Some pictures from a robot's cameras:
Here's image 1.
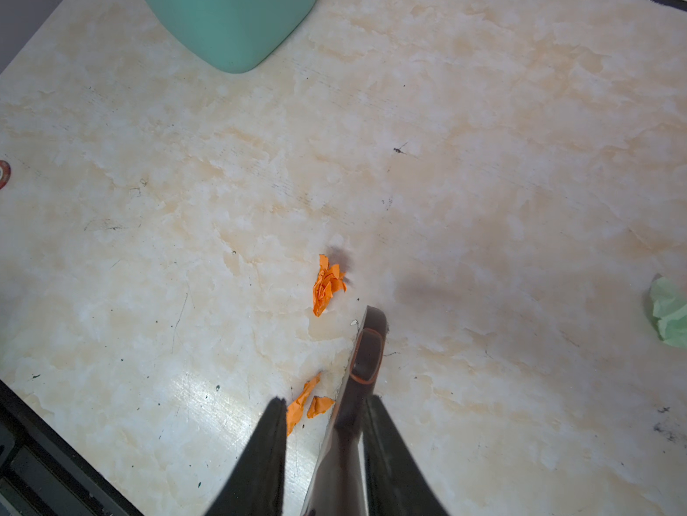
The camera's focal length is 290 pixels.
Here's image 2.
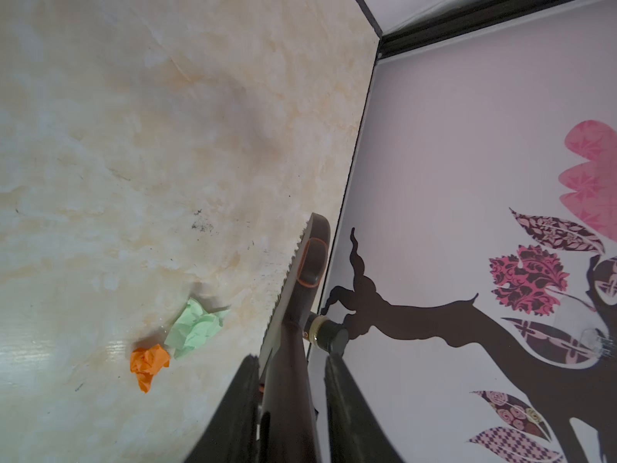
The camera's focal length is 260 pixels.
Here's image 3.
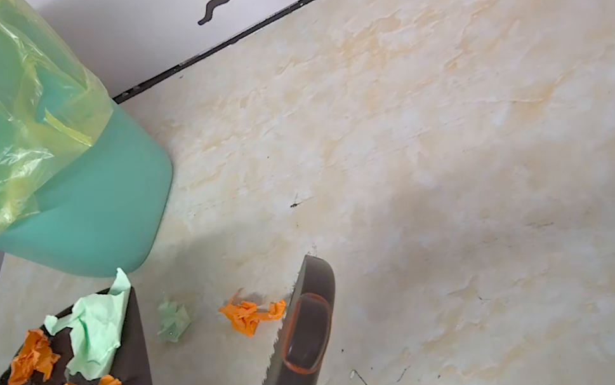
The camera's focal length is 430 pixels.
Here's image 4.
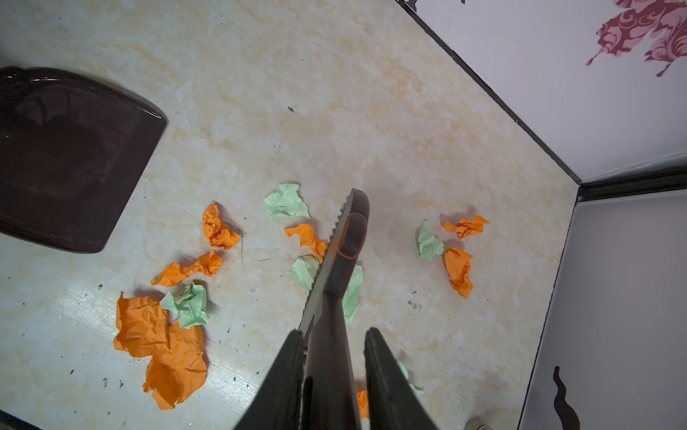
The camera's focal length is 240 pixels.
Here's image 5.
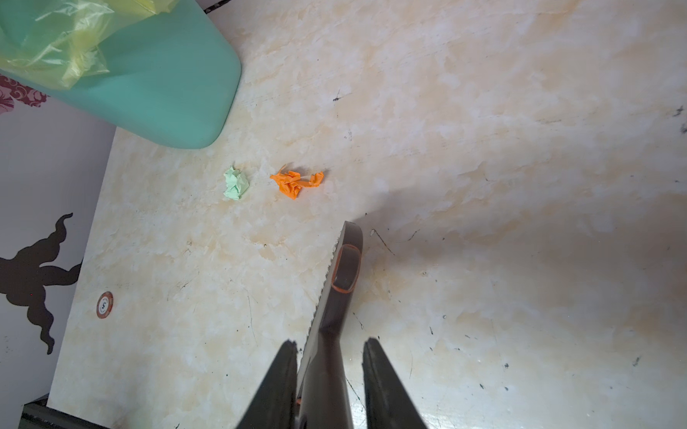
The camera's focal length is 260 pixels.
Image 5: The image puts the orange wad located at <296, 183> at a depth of 32.4 cm.
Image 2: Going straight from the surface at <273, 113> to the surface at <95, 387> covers 34.7 cm.
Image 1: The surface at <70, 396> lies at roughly 28.6 cm from the camera.
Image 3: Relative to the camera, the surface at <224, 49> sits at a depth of 65.8 cm.
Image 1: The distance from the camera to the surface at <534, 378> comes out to 27.9 cm.
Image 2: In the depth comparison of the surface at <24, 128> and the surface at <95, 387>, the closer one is the surface at <24, 128>.
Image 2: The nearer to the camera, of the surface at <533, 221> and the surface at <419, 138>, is the surface at <533, 221>.
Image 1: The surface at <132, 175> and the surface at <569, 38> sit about 53.0 cm from each other.
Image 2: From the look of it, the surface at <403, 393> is 45.0 cm from the camera.
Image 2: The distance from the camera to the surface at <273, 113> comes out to 34.5 cm.
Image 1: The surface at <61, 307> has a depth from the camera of 30.3 cm.
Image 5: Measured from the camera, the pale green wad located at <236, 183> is 36.0 cm away.
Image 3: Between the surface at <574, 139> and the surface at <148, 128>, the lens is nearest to the surface at <574, 139>.
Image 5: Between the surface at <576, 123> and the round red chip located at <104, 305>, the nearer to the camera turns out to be the surface at <576, 123>.
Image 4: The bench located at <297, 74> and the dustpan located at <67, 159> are 28.6 cm apart.
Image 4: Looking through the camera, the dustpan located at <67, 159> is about 25.8 cm away.
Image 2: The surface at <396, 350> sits 46.5 cm from the camera.
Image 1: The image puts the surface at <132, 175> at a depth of 33.0 cm.
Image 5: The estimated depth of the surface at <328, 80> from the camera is 36.0 cm.
